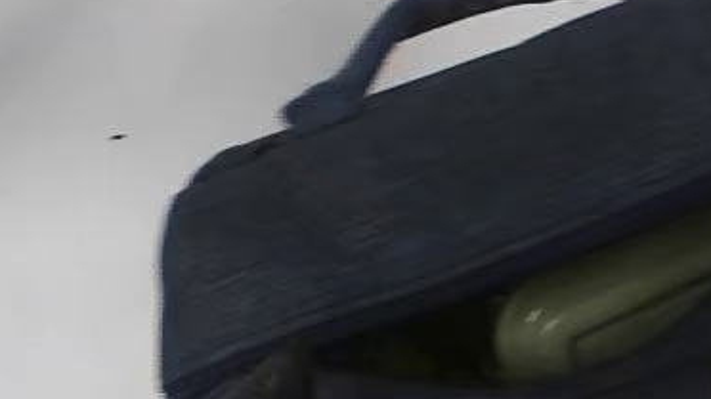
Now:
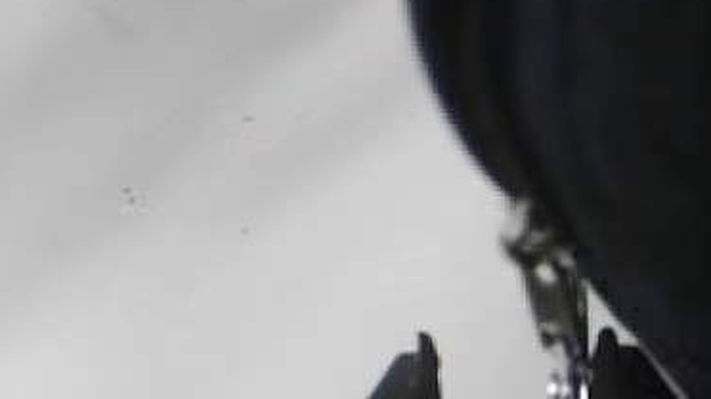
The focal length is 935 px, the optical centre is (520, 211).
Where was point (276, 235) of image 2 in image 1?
[148, 333]
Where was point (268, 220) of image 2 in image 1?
[144, 323]
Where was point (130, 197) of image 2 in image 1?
[62, 300]
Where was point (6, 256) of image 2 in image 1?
out of view
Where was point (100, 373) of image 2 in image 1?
out of view
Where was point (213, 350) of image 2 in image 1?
[114, 395]
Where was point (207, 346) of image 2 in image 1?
[111, 393]
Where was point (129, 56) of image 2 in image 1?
[53, 201]
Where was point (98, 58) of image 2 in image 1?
[33, 199]
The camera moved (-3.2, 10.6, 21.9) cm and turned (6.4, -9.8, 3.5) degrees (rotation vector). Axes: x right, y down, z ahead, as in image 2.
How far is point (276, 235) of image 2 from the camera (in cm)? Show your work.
In image 1: (148, 333)
Lens distortion: small
With the camera's turn undone = (148, 333) rotated by (-6.4, 9.8, -3.5) degrees = (328, 450)
Shift in y = 450 - 235 = 215 px
Pixels from centre = 450 - 211 = 239 px
Depth = (focal length * move down - pixels from centre * move ahead) / shift = (935 * 10.6 - 239 * 21.9) / 215 = (9911 - 5234.1) / 215 = 4676.9 / 215 = 21.8 cm
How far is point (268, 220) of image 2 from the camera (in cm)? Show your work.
In image 1: (144, 323)
Lens distortion: small
With the camera's turn undone = (144, 323) rotated by (-6.4, 9.8, -3.5) degrees = (324, 440)
Shift in y = 440 - 220 = 220 px
Pixels from centre = 440 - 211 = 229 px
Depth = (focal length * move down - pixels from centre * move ahead) / shift = (935 * 10.6 - 229 * 21.9) / 220 = (9911 - 5015.1) / 220 = 4895.9 / 220 = 22.3 cm
